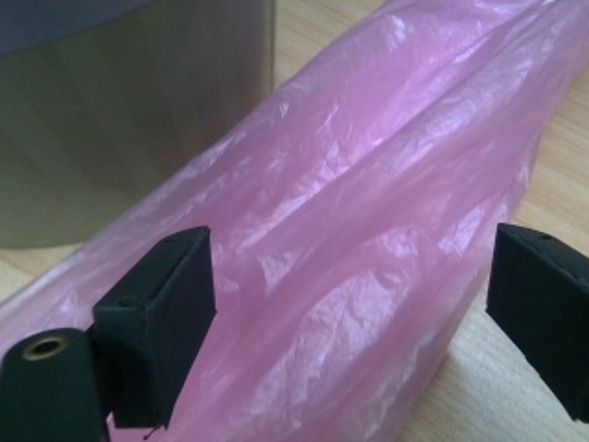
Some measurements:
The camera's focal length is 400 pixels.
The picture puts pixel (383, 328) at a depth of 9.9 centimeters.
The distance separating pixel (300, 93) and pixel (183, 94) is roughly 5.5 centimeters.
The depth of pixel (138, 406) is 6.5 centimeters.
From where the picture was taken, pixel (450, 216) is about 12.5 centimeters away.
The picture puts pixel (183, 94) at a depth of 11.4 centimeters.
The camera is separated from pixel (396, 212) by 12.4 centimeters.
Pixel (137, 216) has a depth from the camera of 12.3 centimeters.
